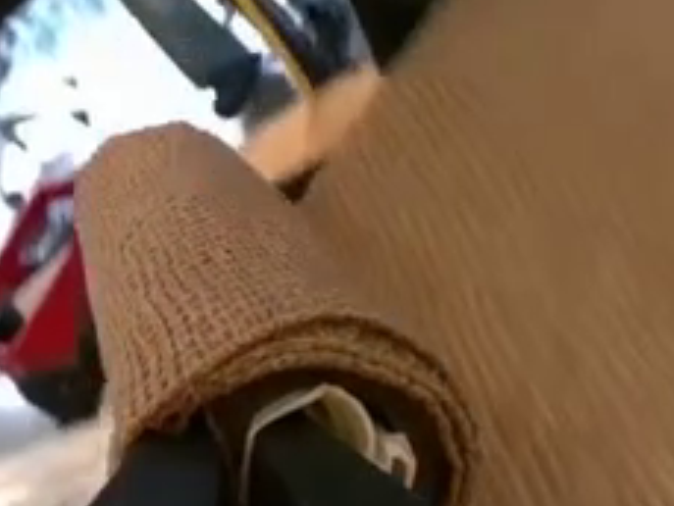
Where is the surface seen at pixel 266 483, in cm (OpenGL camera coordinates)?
(-0.7, -2.1, -8.7)

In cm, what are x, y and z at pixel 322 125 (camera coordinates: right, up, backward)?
(-1.5, 9.5, -73.1)

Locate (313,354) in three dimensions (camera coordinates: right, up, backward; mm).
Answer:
(-3, -11, -101)

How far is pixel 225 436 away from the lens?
0.09 meters

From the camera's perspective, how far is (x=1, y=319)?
2.47m

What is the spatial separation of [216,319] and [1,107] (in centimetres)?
352.5

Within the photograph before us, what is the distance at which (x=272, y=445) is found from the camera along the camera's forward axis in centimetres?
9.1

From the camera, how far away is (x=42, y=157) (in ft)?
11.28

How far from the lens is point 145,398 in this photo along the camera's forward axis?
0.311ft

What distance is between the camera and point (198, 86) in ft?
9.12

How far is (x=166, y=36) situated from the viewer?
8.847 ft

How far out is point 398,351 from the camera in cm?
10.8

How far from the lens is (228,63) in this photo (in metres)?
2.73
